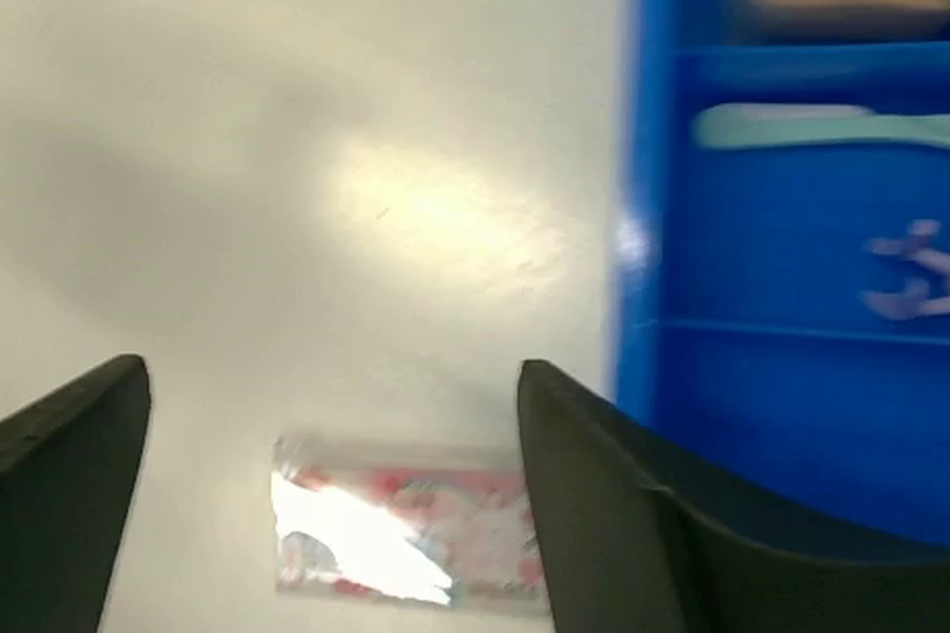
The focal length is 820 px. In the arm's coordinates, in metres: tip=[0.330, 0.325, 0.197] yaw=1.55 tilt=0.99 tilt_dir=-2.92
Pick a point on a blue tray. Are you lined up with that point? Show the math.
Blue tray: at (866, 416)
Spot straight below the gripper: (506, 353)
Error right in the image ≈ 0.123 m
Error up in the image ≈ -0.019 m
Image right, in the arm's axes = (cos(yaw), sin(yaw)) = (cos(1.55), sin(1.55)) = (0.021, 1.000)
Image up, in the arm's axes = (-sin(yaw), cos(yaw)) = (-1.000, 0.021)
Move = error right × image right + error up × image up = 0.123 × (0.021, 1.000) + (-0.019) × (-1.000, 0.021) = (0.022, 0.123) m
Target = tip + move = (0.330, 0.325) + (0.022, 0.123) = (0.352, 0.448) m
Length of the move = √(0.022² + 0.123²) = 0.125 m
Lined up (within 0.02 m)? 0.125 ≥ 0.02, so no
